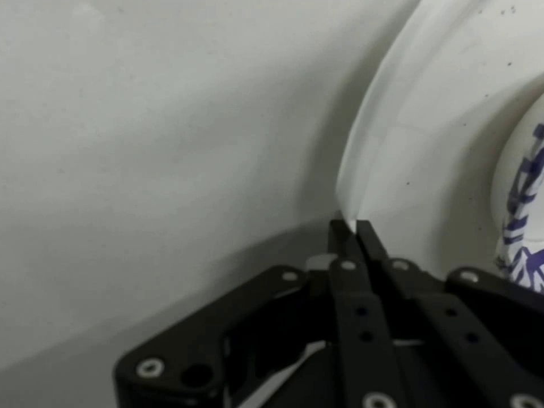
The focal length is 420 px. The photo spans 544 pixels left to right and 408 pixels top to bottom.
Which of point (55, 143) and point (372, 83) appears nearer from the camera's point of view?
point (55, 143)

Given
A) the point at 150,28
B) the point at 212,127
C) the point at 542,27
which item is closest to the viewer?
the point at 150,28

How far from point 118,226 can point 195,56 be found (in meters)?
0.066

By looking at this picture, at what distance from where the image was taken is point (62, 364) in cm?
17.2

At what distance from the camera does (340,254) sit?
0.459ft

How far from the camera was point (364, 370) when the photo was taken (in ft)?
0.249

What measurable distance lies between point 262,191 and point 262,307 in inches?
2.59

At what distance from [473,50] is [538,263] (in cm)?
12.3

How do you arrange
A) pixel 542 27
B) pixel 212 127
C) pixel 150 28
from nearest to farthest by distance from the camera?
pixel 150 28 → pixel 212 127 → pixel 542 27

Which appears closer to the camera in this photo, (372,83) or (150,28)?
(150,28)

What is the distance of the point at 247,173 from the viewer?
157 millimetres

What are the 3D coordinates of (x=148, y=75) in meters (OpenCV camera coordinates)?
(-0.039, -0.040, 0.130)

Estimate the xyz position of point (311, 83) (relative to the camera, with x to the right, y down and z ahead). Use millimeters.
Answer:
(14, -43, 148)

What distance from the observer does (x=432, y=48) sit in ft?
0.496

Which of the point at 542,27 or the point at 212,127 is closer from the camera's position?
the point at 212,127

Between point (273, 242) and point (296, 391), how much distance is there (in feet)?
0.319

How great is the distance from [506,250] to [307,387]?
119 mm

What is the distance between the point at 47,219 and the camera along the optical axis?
5.55 inches

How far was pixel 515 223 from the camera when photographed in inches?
6.20

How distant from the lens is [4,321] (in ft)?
0.506

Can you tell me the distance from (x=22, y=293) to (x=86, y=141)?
6.4 cm

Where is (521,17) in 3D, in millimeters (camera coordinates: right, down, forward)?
(96, -72, 161)

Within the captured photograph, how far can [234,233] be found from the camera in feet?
0.553
